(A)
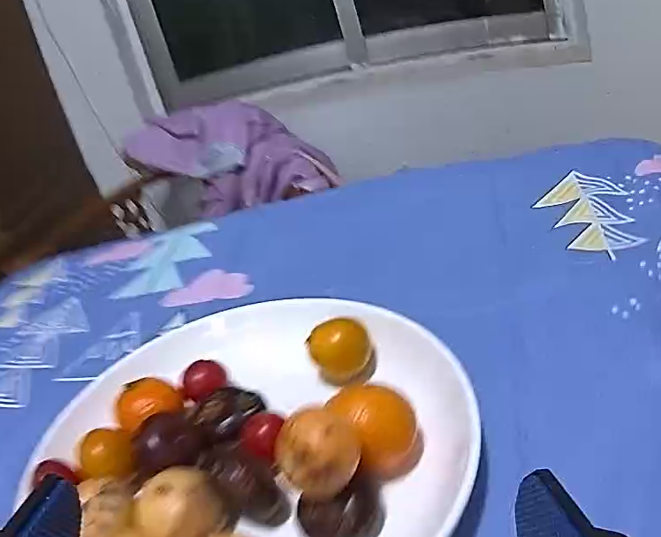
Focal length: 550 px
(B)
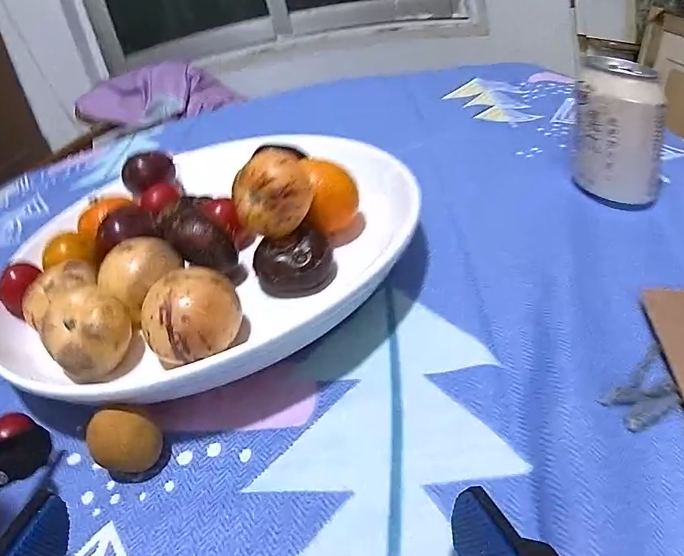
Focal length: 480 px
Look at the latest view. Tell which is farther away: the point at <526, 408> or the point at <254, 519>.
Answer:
The point at <526, 408>.
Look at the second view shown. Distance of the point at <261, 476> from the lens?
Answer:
Approximately 16.0 cm.
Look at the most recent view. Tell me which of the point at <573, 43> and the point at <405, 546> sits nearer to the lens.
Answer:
The point at <405, 546>.
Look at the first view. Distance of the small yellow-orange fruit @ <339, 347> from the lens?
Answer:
Approximately 31.1 cm.
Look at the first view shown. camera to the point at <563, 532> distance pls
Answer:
Approximately 8.6 cm.
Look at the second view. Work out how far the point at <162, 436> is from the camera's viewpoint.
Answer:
Approximately 17.8 cm.
